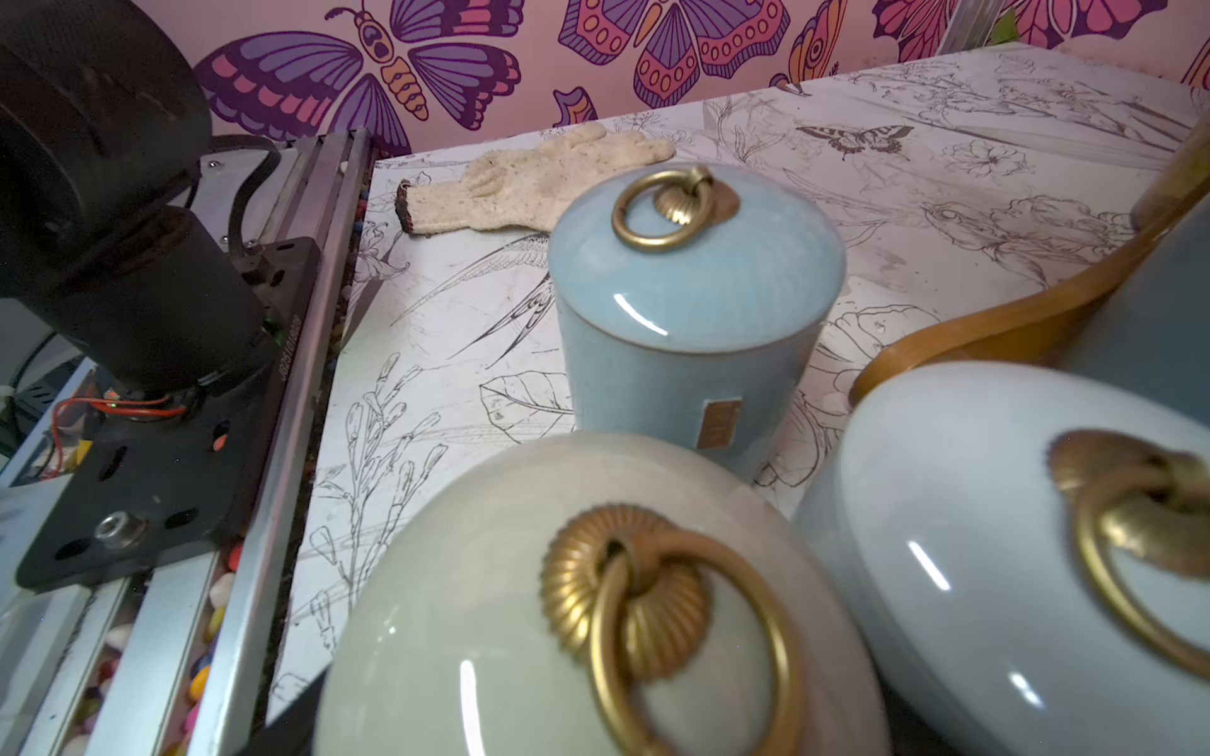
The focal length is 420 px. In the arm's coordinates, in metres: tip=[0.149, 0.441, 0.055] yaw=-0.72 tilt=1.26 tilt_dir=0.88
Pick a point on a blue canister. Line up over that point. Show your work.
Blue canister: at (699, 261)
Spot straight below the gripper: (606, 671)
Error right in the image: about 0.026 m
Error up in the image: about 0.056 m
Image right, in the arm's axes = (cos(yaw), sin(yaw)) = (cos(-0.72), sin(-0.72)) = (0.752, -0.659)
Image up, in the arm's axes = (-sin(yaw), cos(yaw)) = (0.659, 0.752)
Move = error right * image right + error up * image up = 0.026 * (0.752, -0.659) + 0.056 * (0.659, 0.752) = (0.056, 0.025) m
New position = tip + move = (0.149, 0.441) + (0.056, 0.025) = (0.205, 0.466) m
Length of the move = sqrt(0.056^2 + 0.025^2) = 0.061 m
Lined up before moving (within 0.02 m)? 0.061 >= 0.02, so no
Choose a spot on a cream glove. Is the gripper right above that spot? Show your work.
Cream glove: at (518, 187)
Spot straight below the gripper: (606, 671)
Error right in the image: about -0.061 m
Error up in the image: about 0.275 m
Image right, in the arm's axes = (cos(yaw), sin(yaw)) = (cos(-0.72), sin(-0.72)) = (0.752, -0.659)
Image up, in the arm's axes = (-sin(yaw), cos(yaw)) = (0.659, 0.752)
Move = error right * image right + error up * image up = -0.061 * (0.752, -0.659) + 0.275 * (0.659, 0.752) = (0.135, 0.247) m
New position = tip + move = (0.149, 0.441) + (0.135, 0.247) = (0.284, 0.688) m
Length of the move = sqrt(0.135^2 + 0.247^2) = 0.281 m
Lined up (within 0.02 m)? 0.281 >= 0.02, so no
